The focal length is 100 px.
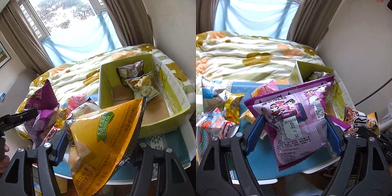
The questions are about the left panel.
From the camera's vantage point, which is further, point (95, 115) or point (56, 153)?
point (95, 115)

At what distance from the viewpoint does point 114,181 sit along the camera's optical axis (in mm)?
203

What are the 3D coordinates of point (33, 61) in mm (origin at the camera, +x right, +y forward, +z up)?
(-1145, 1341, 665)

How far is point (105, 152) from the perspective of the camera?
2.89 inches

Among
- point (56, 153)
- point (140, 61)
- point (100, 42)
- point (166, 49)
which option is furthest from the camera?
point (100, 42)

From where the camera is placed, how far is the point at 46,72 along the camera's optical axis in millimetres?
1258

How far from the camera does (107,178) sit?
6.5 cm

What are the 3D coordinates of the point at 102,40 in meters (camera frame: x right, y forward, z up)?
(0.075, 1.333, 0.925)

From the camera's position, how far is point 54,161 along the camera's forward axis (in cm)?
6.1

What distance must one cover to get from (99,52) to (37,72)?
1.17 m

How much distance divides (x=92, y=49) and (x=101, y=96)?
140.6 cm

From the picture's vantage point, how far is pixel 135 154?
71 mm

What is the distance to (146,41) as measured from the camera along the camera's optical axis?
1.15 meters

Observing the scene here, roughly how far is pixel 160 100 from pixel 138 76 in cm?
13.1

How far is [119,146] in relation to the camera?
74mm

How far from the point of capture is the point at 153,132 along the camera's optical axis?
213mm

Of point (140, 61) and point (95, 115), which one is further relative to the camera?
point (140, 61)

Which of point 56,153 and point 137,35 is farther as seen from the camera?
point 137,35

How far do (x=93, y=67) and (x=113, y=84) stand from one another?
0.64 meters

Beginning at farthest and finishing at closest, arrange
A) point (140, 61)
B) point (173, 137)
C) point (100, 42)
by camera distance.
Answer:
point (100, 42)
point (140, 61)
point (173, 137)

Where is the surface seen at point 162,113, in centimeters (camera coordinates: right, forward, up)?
(23.1, 28.3, -5.3)

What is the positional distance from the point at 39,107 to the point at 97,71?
2.654 feet

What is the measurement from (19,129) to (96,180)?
3.790 ft
